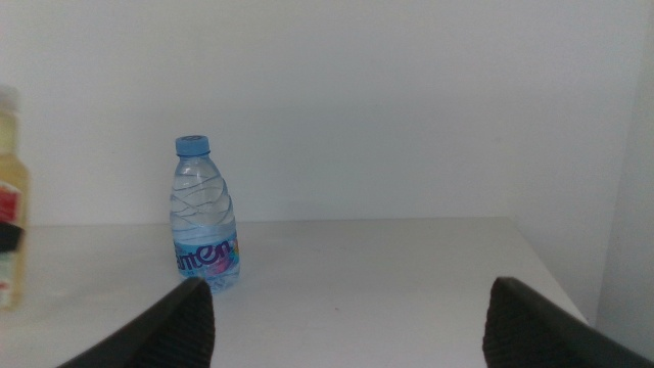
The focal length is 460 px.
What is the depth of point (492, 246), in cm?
57.2
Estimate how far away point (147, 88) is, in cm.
61.2
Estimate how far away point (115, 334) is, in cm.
8.7
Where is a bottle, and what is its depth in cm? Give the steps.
Location: (202, 221)
Edges: (189, 136), (213, 292)
Size in the image = sqrt((213 - 189)^2 + (292 - 136)^2) = 158 px
True size: about 16.4 cm
Distance = focal length * true size / size in the image = 460 * 16.4 / 158 = 47.7 cm
